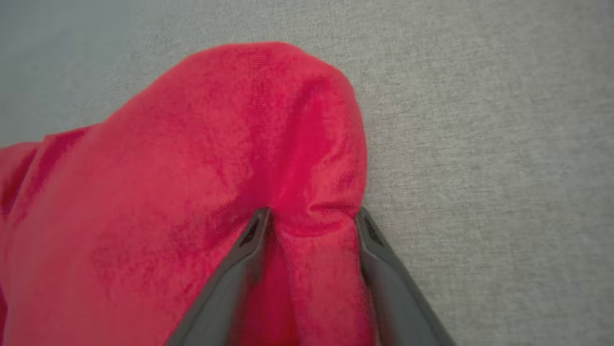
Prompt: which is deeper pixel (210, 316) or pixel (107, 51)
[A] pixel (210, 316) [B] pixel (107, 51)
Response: [B]

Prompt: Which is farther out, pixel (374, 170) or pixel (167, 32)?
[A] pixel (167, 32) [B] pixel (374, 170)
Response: [A]

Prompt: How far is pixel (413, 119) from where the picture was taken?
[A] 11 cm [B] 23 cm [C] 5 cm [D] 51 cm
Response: [A]

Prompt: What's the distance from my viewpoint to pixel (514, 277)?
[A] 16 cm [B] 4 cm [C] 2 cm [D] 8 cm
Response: [D]

